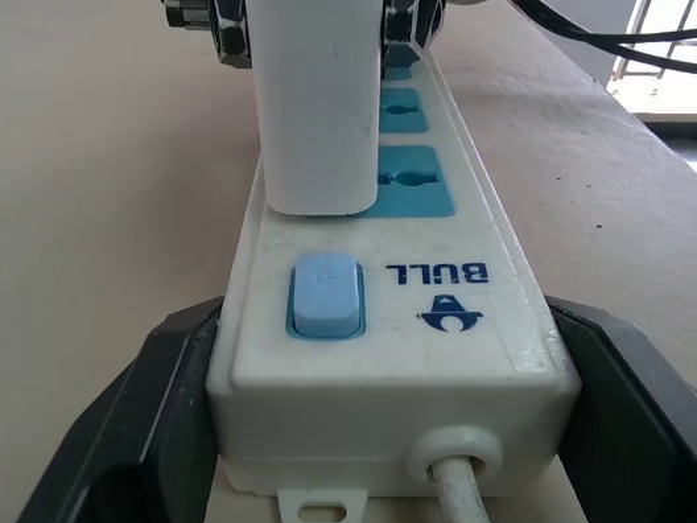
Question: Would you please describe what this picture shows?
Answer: A white power strip with blue details lies between two black gripper fingers on a plain pale surface, with a white rounded object standing over it and dark cables in the background.

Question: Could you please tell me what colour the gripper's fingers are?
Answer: The gripper's fingers are black.

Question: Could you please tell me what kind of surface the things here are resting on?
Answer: A plain, light beige-grey surface

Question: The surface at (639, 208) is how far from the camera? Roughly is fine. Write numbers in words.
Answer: Eighteen centimetres

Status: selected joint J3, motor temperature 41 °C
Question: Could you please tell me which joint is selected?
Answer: The selected joint is J3.

